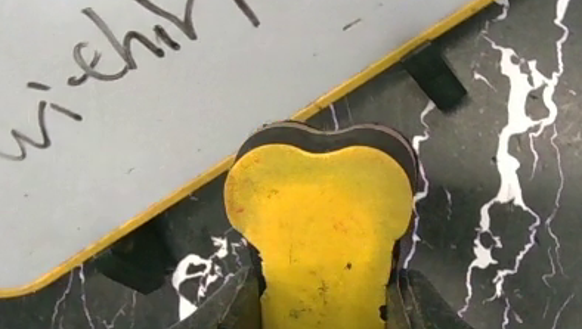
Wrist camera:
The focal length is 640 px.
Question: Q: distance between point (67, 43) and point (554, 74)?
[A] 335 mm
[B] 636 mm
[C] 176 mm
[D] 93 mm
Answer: [C]

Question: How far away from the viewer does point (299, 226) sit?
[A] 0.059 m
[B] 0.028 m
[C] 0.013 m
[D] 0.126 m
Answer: [D]

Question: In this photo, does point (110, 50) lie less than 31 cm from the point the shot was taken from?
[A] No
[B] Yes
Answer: [B]

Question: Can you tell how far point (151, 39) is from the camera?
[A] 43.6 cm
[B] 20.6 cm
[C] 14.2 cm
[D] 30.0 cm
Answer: [B]

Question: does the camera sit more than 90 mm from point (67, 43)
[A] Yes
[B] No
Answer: [A]

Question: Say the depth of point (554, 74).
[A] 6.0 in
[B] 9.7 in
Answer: [B]

